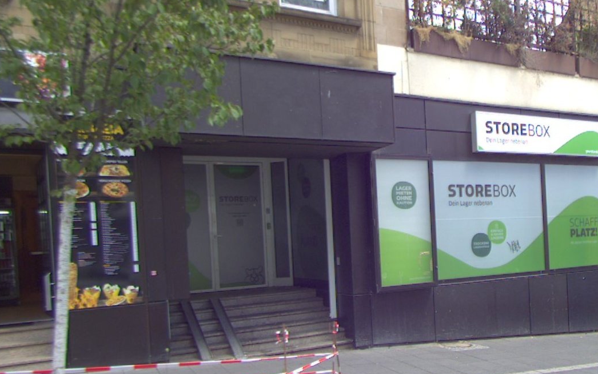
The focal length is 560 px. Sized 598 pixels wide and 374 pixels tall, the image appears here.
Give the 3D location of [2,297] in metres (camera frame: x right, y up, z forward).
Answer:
(-5.48, -2.05, 11.57)

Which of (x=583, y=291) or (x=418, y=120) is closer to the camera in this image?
(x=418, y=120)

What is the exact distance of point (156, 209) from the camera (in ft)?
26.6

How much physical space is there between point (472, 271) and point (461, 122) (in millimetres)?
2639

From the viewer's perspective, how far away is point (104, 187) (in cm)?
787

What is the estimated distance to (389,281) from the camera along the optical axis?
905 cm

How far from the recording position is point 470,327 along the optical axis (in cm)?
971

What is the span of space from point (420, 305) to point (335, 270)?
1593 millimetres

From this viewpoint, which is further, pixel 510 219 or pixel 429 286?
pixel 510 219

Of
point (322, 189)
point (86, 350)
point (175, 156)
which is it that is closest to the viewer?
point (86, 350)

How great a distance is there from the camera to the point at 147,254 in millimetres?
7994

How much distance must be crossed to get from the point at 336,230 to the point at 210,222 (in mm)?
3022

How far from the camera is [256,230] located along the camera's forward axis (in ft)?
38.7

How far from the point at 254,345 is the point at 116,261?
236 centimetres

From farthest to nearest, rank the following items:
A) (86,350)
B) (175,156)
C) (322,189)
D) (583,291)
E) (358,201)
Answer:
(583,291) → (322,189) → (358,201) → (175,156) → (86,350)

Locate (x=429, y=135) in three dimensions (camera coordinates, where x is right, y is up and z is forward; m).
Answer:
(2.28, 0.89, 9.82)

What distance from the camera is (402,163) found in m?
9.47

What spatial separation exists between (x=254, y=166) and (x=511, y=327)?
19.6 ft

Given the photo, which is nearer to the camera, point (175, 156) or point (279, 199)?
point (175, 156)

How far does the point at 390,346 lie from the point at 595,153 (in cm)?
632

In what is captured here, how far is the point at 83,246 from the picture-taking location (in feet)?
25.2

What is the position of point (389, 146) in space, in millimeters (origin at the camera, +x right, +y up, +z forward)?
(1535, 669, 9520)

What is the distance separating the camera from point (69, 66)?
439 cm
